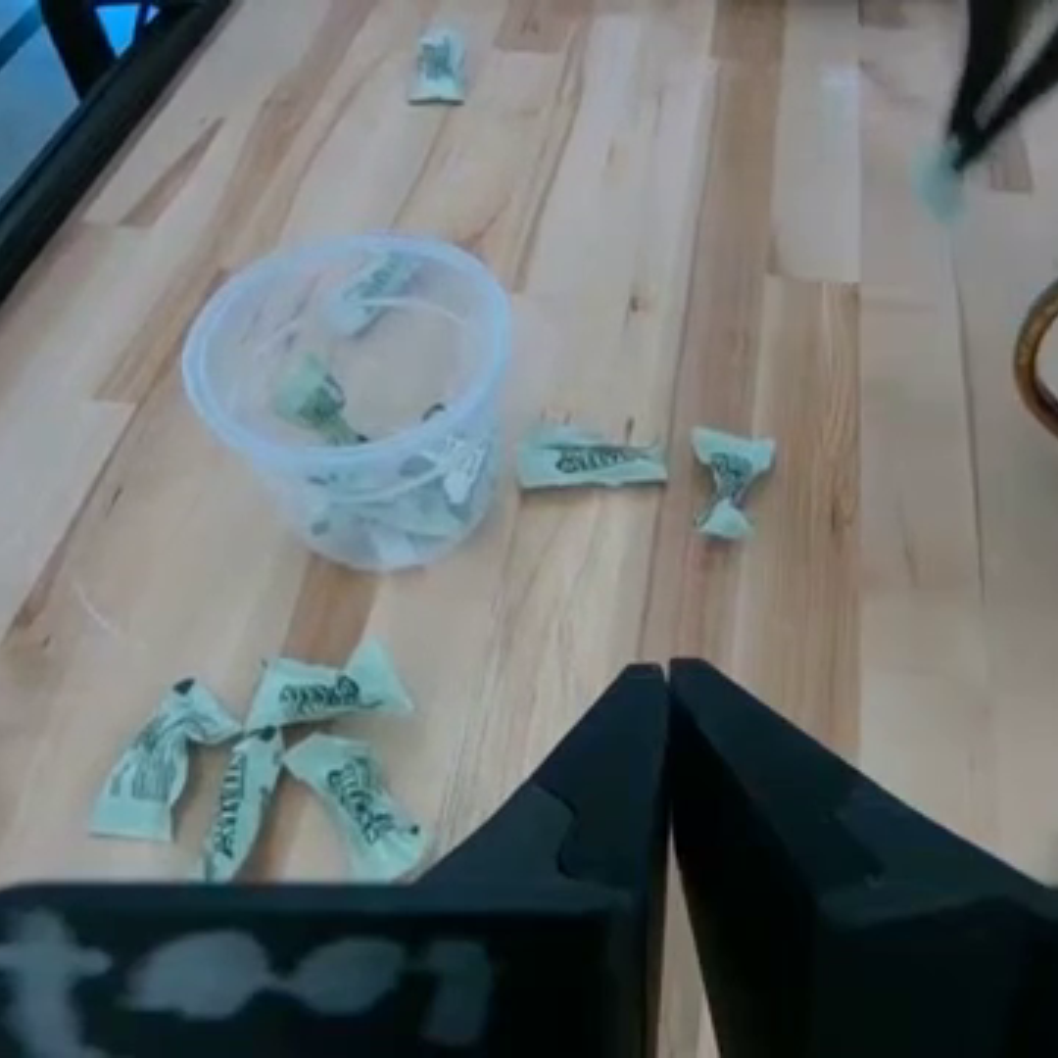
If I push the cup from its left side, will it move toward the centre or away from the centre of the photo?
toward the centre
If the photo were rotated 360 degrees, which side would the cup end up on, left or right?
left
